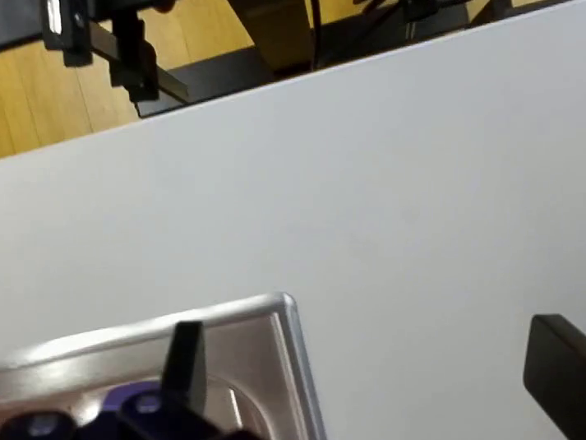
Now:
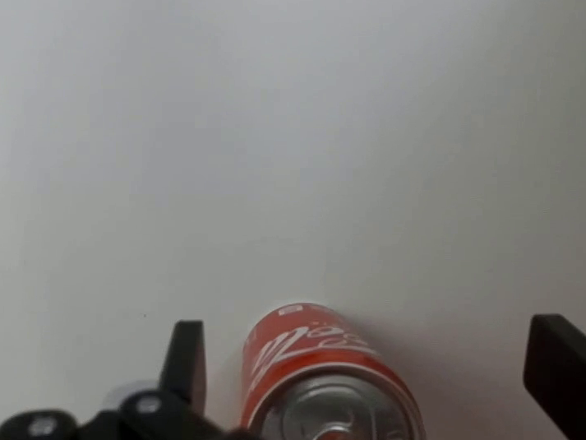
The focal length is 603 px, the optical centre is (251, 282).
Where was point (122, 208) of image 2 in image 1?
out of view
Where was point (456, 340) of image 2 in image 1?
out of view
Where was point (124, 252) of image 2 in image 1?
out of view
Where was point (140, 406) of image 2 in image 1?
on the gripper
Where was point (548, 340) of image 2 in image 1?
on the gripper
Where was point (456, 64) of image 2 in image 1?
out of view
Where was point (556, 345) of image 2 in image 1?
on the gripper
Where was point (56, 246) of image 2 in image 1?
out of view
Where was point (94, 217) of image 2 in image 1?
out of view
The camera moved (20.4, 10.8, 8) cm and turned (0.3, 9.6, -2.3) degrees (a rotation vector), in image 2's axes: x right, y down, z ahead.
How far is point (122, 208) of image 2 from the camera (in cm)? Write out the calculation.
Same point in image 1: out of view, so can't triangulate
Depth by eye ≈ 26.4 cm
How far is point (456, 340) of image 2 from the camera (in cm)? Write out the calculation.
Same point in image 1: out of view, so can't triangulate
Depth by eye ≈ 27.8 cm
